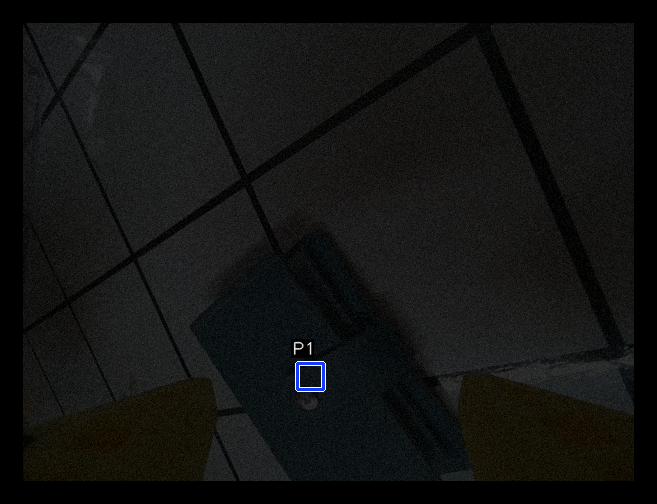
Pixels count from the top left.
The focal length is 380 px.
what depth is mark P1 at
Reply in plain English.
In this image, the depth of mark P1 is roughly 0.140 m.
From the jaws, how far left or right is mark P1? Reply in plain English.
The off-center distance of mark P1 from the gripper centerline is 0.009 m to the left.
